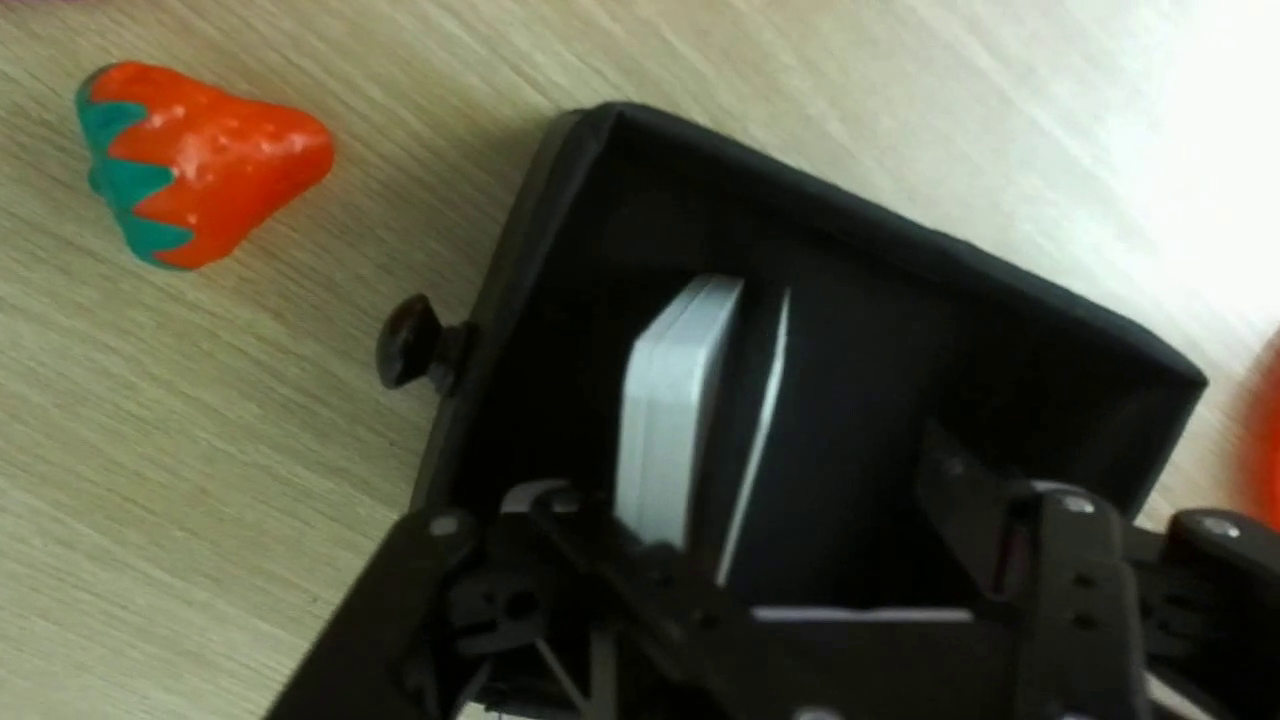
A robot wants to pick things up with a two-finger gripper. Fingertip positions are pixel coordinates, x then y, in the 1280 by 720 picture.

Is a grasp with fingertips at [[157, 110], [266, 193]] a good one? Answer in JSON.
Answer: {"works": false, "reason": "too_narrow"}

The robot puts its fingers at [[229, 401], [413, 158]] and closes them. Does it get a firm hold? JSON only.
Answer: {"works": false, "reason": "misses"}

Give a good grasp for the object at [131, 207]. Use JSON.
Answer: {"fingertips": [[174, 15], [251, 296]]}

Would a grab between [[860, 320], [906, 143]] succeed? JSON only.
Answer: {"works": true}

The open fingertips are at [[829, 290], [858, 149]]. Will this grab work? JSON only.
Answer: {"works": true}

